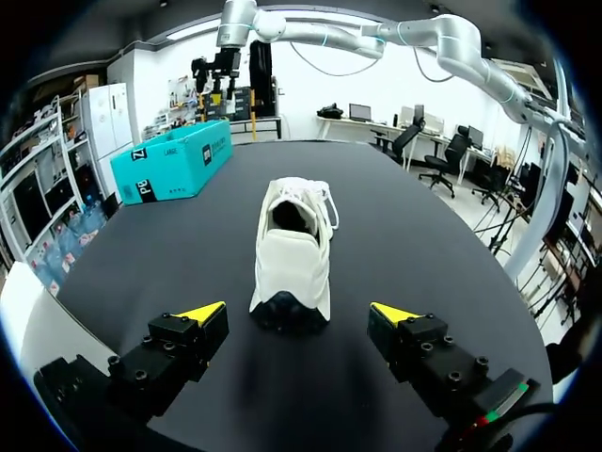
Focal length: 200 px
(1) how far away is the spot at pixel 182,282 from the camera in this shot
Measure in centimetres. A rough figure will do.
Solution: 24
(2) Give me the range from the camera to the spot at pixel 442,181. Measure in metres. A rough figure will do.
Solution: 2.40
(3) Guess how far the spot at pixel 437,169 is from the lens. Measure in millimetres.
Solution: 2275
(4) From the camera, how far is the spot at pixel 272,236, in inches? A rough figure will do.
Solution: 6
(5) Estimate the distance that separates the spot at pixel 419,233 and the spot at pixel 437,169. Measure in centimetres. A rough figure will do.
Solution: 278
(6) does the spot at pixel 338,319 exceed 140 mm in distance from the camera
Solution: Yes.
